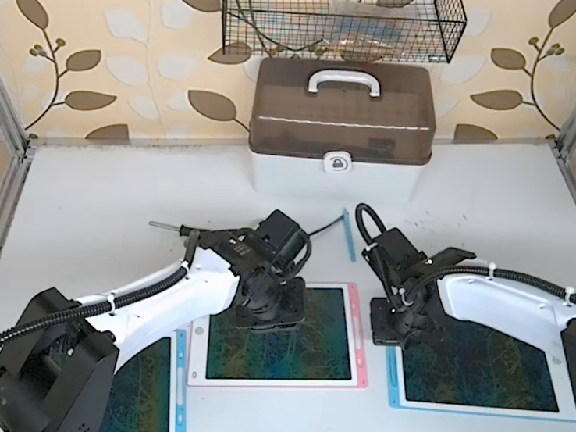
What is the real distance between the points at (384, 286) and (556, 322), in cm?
26.0
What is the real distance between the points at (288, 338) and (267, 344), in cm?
3.6
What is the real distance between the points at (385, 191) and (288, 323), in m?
0.41
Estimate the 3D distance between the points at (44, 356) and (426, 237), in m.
0.76
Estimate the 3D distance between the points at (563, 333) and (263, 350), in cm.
52.3
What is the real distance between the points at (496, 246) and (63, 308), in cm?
84.0
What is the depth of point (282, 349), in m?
0.93
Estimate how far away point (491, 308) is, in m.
0.60
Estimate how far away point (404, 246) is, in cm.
77.5
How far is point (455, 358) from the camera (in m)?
0.92
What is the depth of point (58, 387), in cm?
47.0
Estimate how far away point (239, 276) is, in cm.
61.7
